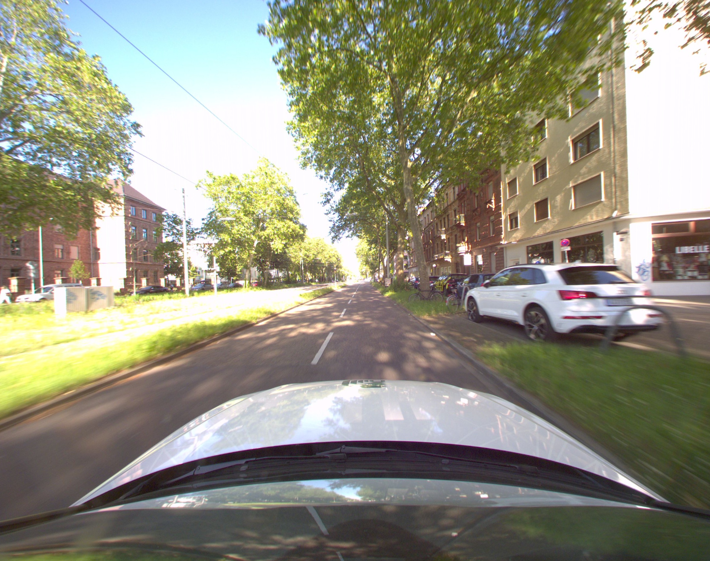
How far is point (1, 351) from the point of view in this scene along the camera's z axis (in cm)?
563

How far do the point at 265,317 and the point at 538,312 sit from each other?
8.92 m

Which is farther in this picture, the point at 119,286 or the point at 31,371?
the point at 119,286

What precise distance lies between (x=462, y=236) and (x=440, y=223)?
10.8m

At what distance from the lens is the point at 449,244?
4167 centimetres

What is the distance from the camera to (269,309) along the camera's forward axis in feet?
38.0

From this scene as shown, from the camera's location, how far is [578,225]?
1653 cm

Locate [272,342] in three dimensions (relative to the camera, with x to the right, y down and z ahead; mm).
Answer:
(-2173, 1550, 6602)

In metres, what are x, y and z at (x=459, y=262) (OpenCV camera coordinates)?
(14.21, -2.27, 38.08)

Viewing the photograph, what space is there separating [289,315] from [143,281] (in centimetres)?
4333

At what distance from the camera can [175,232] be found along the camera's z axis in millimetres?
36793

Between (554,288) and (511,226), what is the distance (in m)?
22.3

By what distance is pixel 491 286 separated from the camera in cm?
717

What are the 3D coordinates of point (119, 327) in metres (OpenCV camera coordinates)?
(-7.65, 1.51, 8.46)

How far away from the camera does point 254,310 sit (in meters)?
10.8

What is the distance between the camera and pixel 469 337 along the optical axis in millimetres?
6144

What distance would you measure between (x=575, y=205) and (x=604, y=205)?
7.03 feet

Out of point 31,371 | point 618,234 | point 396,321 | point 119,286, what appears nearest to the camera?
point 31,371

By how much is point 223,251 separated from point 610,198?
3842cm

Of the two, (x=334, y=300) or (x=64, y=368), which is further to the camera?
(x=334, y=300)

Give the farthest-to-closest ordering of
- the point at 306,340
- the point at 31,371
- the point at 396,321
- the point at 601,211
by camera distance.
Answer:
the point at 601,211 → the point at 396,321 → the point at 306,340 → the point at 31,371

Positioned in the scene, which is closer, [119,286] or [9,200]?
[9,200]

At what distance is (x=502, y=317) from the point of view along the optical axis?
653cm
